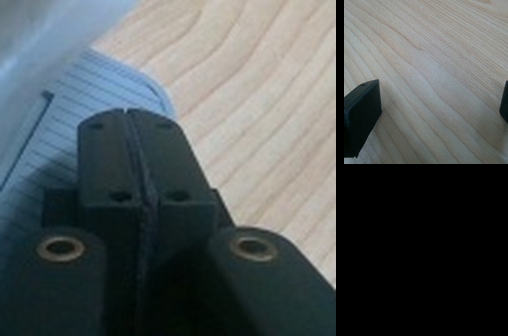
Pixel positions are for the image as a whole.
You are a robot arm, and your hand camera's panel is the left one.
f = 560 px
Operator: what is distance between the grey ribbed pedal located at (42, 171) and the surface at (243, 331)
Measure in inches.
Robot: 2.0 inches.
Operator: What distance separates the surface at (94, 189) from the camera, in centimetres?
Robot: 7.9 centimetres.
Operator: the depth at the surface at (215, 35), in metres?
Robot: 0.167 metres.
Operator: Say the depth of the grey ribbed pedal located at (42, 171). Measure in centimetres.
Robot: 10.0 centimetres.
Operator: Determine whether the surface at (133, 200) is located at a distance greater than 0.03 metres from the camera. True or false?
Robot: True.
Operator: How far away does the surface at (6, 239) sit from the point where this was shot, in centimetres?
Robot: 9.2 centimetres.
